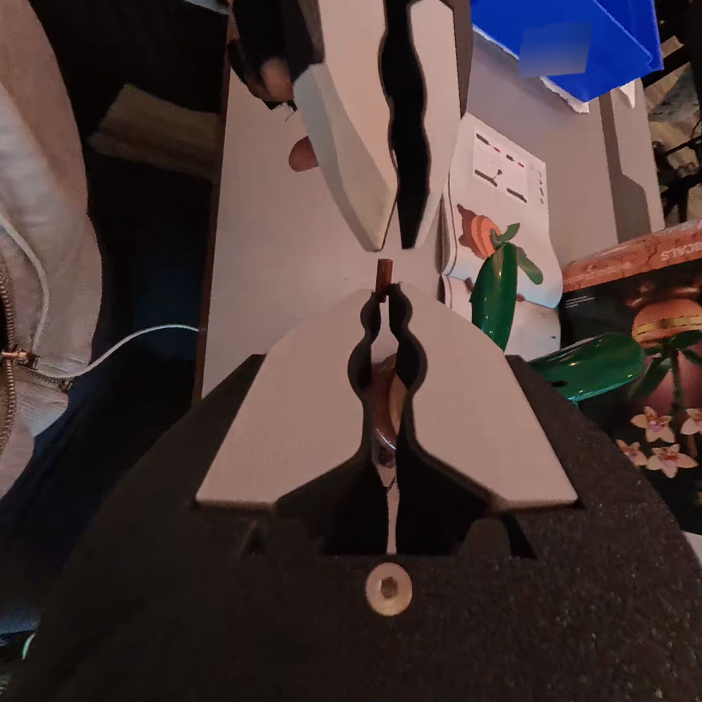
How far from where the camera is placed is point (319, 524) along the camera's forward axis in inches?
2.90

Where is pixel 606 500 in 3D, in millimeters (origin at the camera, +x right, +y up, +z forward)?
(42, -24, 61)

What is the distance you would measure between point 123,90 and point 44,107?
19.4 centimetres

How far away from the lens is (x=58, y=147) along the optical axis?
0.186 m

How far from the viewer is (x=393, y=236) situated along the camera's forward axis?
327mm

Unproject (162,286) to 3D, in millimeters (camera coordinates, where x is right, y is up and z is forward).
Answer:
(-122, 44, 272)

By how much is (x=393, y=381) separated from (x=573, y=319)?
276 millimetres

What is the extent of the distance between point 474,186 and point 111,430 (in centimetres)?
38.3

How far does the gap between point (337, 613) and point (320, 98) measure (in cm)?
12.0

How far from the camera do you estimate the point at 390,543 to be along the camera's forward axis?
0.294m

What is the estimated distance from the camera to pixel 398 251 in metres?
0.328

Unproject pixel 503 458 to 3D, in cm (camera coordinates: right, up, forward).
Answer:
(2.8, -1.9, 6.9)

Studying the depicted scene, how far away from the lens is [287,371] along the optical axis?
9.2 centimetres

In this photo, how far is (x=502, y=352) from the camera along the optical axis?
92 millimetres

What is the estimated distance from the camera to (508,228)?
1.325ft

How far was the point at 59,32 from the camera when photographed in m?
0.263

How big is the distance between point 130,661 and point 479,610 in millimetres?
40

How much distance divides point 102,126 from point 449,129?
332 mm
